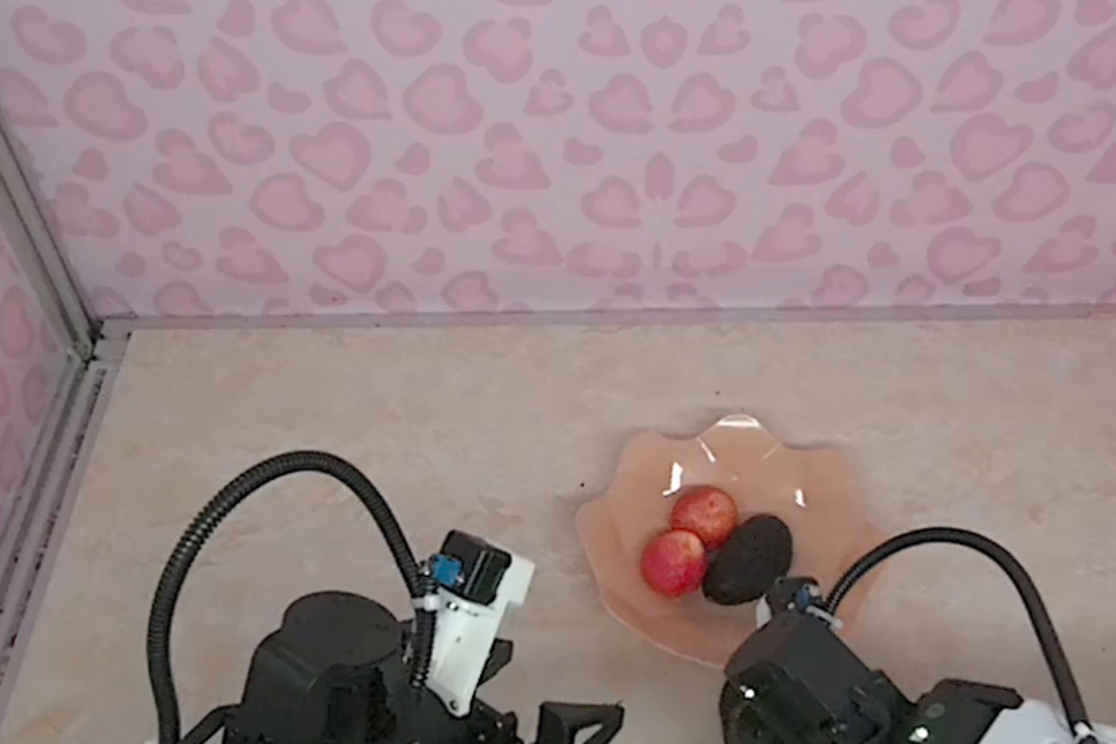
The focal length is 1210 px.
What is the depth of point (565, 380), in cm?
118.8
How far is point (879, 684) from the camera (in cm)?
68.5
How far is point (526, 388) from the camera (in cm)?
118.1
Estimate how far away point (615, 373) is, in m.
1.196
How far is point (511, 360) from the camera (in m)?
1.201
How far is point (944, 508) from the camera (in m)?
1.084
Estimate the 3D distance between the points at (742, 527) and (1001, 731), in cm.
42.2
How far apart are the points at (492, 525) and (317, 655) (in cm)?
52.5
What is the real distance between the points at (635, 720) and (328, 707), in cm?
43.4
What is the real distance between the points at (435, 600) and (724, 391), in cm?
60.2
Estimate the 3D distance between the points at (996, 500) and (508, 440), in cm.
44.9
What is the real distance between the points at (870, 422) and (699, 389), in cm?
16.4
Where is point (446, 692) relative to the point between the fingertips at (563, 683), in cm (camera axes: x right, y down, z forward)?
-6.1, -1.3, -8.5
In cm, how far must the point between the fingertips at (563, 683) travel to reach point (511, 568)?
12.1
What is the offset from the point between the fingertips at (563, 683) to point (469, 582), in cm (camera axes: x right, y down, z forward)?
-4.7, -7.6, -10.5
